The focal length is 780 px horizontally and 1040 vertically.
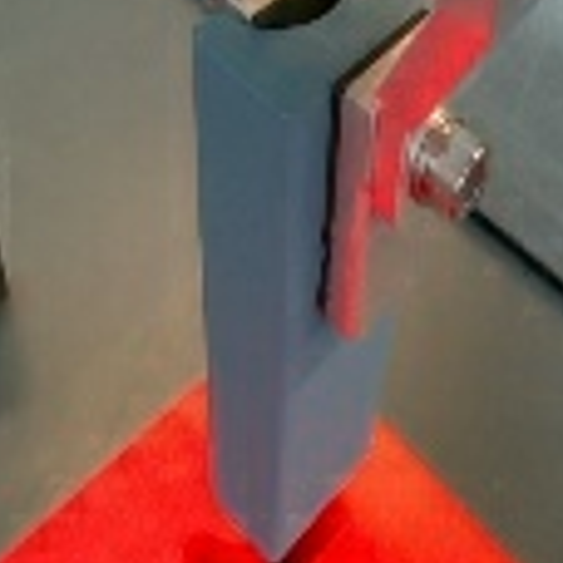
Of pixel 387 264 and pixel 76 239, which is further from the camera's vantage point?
pixel 76 239

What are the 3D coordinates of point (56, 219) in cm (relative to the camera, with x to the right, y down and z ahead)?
(-9.7, -2.0, 33.8)

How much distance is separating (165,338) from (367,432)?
5.06 inches

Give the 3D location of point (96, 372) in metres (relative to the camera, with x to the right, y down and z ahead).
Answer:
(-0.071, 0.026, 0.294)

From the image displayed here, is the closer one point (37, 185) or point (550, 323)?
point (550, 323)

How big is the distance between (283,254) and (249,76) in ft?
0.081

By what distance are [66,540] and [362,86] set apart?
0.126m

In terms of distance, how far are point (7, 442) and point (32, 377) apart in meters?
0.023

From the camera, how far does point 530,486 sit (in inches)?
11.01

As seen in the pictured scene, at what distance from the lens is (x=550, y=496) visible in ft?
0.910

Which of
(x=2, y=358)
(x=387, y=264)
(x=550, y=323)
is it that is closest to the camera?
(x=387, y=264)

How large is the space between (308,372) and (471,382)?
0.158 metres

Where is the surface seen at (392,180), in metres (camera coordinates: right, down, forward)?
(0.018, -0.012, 0.131)

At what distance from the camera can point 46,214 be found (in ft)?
1.110

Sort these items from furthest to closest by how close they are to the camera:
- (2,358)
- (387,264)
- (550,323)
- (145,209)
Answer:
(145,209), (550,323), (2,358), (387,264)

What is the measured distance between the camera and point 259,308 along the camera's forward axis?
15.2 cm

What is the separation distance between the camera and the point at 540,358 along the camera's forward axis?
12.31 inches

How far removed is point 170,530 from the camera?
206 millimetres

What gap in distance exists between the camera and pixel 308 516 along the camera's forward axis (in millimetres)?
193

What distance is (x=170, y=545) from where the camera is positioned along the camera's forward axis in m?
0.204

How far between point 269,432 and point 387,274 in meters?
0.037

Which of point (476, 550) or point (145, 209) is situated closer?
point (476, 550)

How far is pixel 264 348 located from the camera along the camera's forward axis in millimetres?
156
